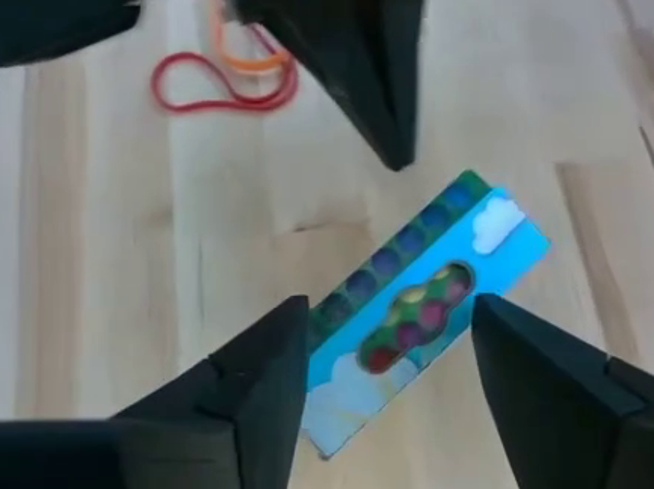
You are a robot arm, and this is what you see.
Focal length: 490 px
(1) Is the crayon box seen at (422, 310) less than 3 cm from where the fingers end? Yes or no?
Solution: Yes
